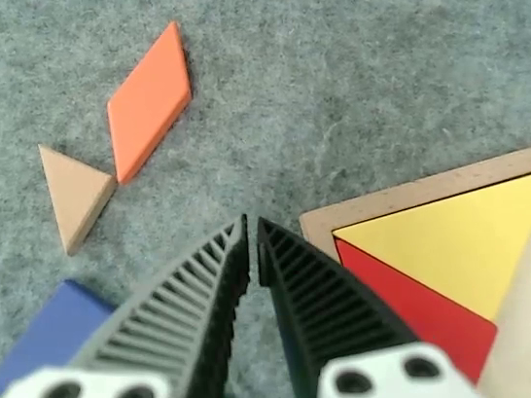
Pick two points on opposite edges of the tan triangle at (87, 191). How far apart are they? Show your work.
Actual size ≈ 2.5 cm
Endpoints: (52, 200), (116, 184)
Size in the image = √((116 - 52)² + (200 - 184)²) = 66 px
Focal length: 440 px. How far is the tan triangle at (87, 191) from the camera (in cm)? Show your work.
Depth = focal length · actual size / size in the image = 440 · 2.5 / 66 = 16.7 cm
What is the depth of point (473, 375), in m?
0.157
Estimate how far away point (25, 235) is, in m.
0.173
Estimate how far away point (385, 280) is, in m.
0.164
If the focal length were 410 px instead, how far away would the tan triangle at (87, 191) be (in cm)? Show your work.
Depth = focal length · actual size / size in the image = 410 · 2.5 / 66 = 15.5 cm
